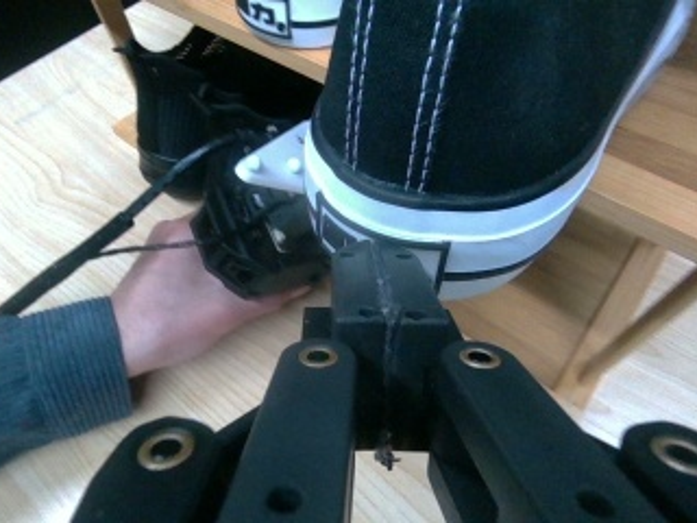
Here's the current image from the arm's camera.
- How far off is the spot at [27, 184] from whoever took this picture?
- 0.426 metres
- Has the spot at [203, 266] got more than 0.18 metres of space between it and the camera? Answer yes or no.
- yes
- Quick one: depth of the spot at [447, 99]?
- 0.121 metres
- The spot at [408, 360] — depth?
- 0.081 metres
